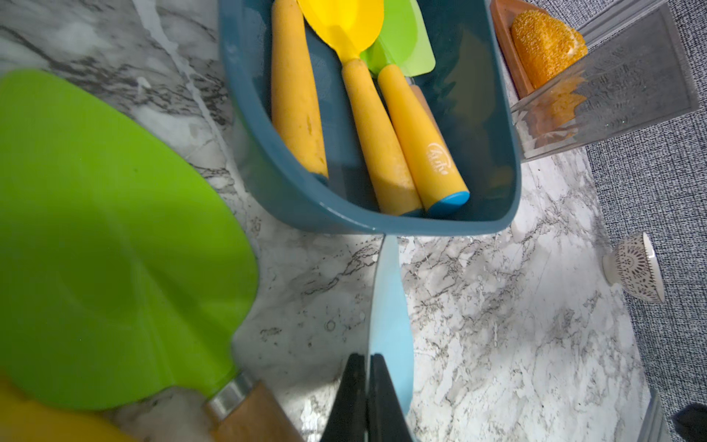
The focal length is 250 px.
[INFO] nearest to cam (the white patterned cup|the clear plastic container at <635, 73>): clear plastic container
